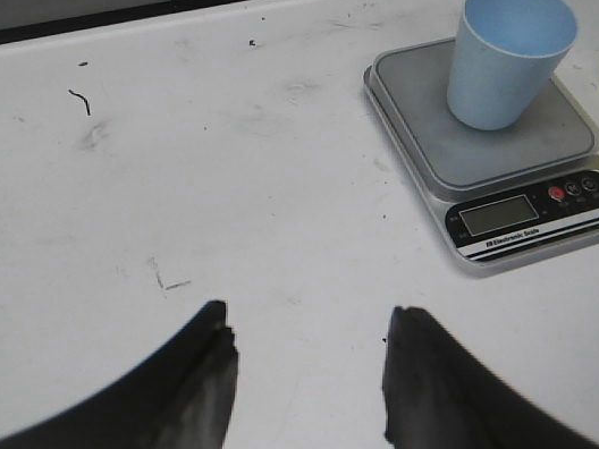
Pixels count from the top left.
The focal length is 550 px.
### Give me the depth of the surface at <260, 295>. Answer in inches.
Roughly 14.9 inches.

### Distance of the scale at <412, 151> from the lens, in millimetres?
Roughly 408 millimetres.

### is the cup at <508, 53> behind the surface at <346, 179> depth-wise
No.

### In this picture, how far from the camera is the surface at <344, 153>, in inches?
Roughly 17.4 inches.

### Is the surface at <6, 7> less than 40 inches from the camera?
Yes.

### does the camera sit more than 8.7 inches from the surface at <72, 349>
Yes.

